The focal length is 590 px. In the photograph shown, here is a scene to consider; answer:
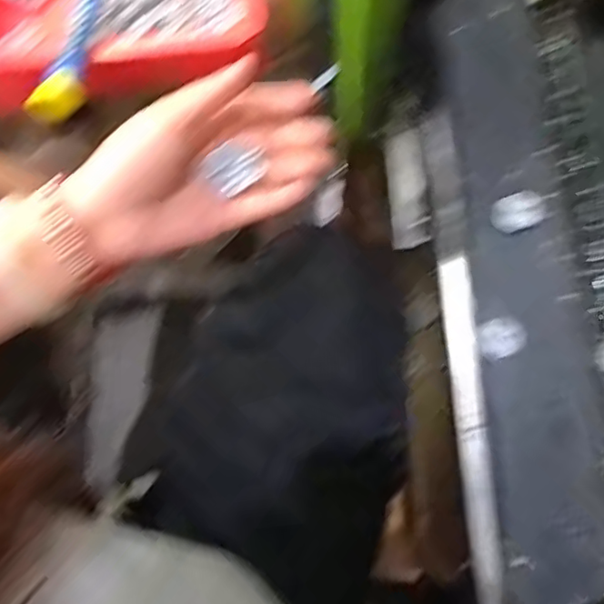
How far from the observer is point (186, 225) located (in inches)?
12.84

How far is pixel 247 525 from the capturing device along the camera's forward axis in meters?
0.471

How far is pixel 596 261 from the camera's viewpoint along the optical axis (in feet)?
1.550

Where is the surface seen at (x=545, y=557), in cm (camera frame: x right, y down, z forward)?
(17.6, 17.8, 44.6)

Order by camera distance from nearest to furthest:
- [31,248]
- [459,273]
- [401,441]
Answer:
[31,248] < [459,273] < [401,441]

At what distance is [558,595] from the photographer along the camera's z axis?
1.444 ft

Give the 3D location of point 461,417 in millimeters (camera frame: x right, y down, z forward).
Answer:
(105, 72, 393)

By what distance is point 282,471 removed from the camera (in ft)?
1.557

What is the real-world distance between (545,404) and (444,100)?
0.826 feet

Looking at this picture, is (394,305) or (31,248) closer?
(31,248)

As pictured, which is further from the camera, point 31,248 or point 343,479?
point 343,479

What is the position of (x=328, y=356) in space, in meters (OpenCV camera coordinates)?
(0.023, 0.039, 0.476)

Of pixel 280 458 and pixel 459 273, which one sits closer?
pixel 459 273

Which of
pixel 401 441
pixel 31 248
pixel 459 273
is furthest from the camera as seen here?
pixel 401 441

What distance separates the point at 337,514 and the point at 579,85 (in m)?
0.413

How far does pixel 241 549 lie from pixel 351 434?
0.365ft

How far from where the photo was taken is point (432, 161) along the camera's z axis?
422 millimetres

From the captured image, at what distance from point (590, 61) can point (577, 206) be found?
0.140 metres

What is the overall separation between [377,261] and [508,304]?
0.120 meters

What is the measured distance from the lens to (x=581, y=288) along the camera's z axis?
474 millimetres

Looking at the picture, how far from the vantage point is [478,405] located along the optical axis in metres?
0.391

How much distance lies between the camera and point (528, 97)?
1.653ft

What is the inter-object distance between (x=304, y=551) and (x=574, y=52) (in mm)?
477
